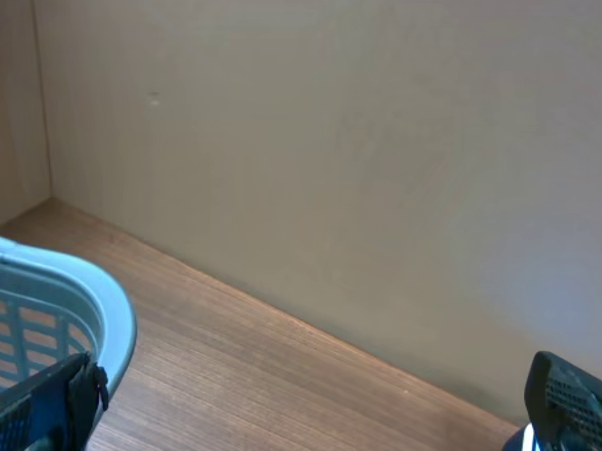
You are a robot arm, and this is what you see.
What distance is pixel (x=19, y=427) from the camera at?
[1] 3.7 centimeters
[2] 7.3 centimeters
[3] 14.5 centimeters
[2]

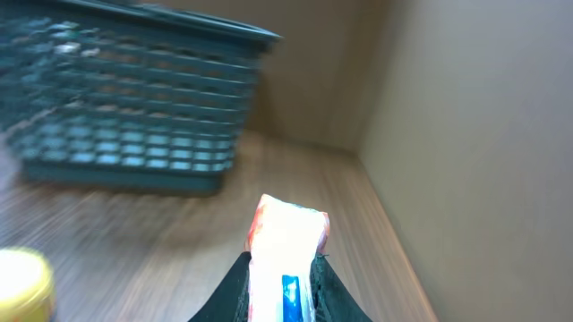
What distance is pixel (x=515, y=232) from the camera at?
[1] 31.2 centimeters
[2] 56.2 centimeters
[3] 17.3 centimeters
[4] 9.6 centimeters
[1]

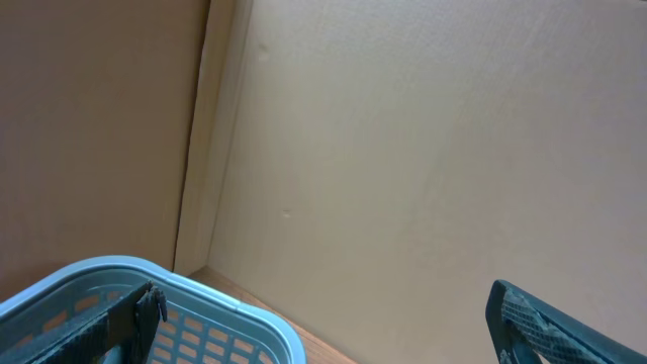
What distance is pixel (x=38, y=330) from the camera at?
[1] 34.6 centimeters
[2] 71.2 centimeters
[1]

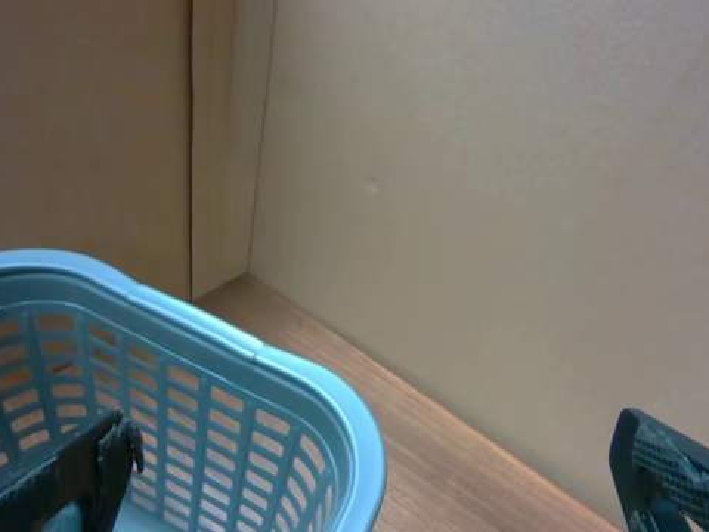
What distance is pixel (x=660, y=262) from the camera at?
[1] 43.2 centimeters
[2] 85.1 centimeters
[1]

